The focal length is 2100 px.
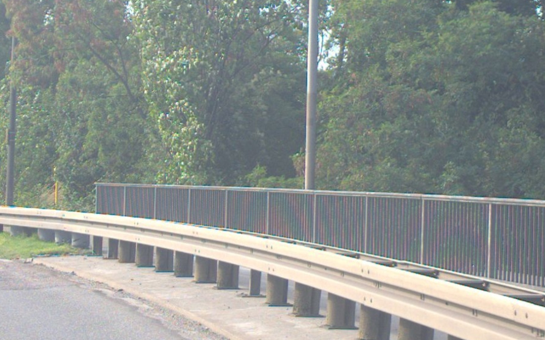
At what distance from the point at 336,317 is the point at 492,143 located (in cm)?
1380

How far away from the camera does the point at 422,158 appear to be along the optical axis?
99.4 feet

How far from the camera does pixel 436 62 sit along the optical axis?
1229 inches

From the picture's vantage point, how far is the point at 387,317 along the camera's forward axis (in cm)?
1568

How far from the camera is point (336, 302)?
18464 millimetres

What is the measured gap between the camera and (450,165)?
3043 cm

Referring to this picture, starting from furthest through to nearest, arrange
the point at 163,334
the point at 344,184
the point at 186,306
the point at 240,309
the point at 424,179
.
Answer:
the point at 344,184 → the point at 424,179 → the point at 186,306 → the point at 240,309 → the point at 163,334

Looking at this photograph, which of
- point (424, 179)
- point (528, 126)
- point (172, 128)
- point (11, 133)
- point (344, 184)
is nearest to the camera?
point (424, 179)

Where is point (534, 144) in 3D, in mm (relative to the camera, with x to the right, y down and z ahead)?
(3950, -387, 31950)

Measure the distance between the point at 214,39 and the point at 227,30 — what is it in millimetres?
663

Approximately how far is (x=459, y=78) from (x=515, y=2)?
1.68 meters

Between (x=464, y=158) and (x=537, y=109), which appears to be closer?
(x=464, y=158)

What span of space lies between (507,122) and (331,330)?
1503 centimetres

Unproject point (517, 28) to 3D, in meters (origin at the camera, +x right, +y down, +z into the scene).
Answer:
(3.82, -2.20, 33.14)

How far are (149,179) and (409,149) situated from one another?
723 inches

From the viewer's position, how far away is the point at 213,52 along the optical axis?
37.9 metres

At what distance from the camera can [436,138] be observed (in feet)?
102

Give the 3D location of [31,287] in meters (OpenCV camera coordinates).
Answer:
(-2.84, 1.37, 24.65)

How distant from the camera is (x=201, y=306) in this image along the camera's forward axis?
2007 cm

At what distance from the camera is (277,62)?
4824 centimetres

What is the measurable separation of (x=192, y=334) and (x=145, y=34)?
26668 mm

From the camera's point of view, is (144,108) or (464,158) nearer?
(464,158)

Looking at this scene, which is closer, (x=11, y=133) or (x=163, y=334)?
(x=163, y=334)
